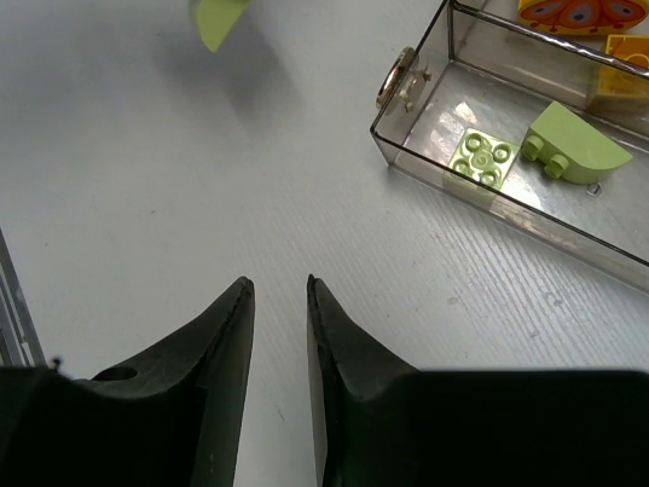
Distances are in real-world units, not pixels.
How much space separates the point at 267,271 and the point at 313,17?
0.182 m

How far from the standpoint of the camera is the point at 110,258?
352 millimetres

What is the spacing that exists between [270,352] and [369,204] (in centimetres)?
11.6

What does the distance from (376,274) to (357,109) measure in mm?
111

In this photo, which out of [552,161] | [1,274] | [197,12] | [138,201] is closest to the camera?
[197,12]

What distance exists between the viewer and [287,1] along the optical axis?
13.38 inches

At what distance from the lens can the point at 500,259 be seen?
11.08 inches

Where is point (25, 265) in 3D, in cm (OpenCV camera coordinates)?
(-24.4, 1.8, 37.3)

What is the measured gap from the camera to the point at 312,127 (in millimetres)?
323

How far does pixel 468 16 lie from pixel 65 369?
360mm

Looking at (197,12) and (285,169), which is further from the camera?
(285,169)

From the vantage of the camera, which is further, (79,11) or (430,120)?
(79,11)

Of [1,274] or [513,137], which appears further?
[1,274]

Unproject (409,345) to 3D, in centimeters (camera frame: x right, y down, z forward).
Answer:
(5.1, 6.1, 28.8)

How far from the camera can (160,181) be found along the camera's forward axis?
13.73 inches

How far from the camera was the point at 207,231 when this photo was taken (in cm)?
33.3

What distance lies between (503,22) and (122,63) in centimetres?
28.9

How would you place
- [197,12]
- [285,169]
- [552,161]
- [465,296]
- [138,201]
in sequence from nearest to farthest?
1. [197,12]
2. [552,161]
3. [465,296]
4. [285,169]
5. [138,201]

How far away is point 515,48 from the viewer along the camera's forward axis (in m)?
0.262

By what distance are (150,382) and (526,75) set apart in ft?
0.950

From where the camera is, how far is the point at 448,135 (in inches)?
11.73

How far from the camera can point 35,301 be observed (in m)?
0.365

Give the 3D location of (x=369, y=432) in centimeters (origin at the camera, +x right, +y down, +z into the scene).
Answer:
(0.5, 2.0, 5.1)
